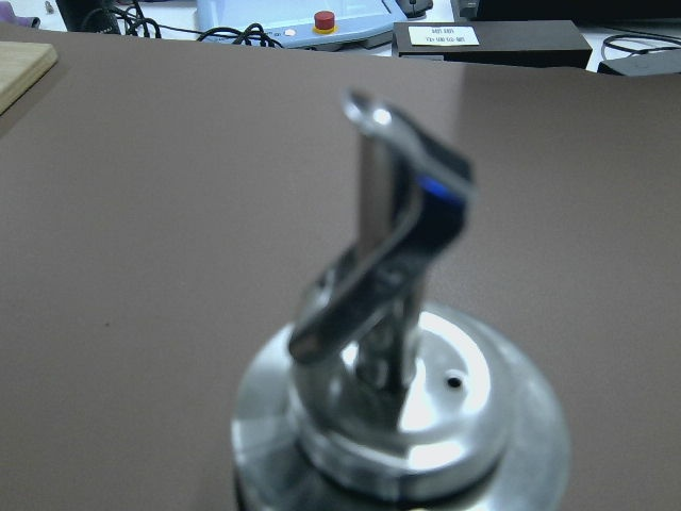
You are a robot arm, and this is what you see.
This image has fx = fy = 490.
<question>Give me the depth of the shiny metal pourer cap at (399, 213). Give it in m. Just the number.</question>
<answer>0.121</answer>
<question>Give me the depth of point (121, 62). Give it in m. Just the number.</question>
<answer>0.488</answer>
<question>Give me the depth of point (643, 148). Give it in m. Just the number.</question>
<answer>0.389</answer>
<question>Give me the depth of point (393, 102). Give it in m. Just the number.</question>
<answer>0.436</answer>
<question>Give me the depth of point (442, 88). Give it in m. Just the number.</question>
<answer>0.449</answer>
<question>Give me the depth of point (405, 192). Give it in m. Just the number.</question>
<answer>0.117</answer>
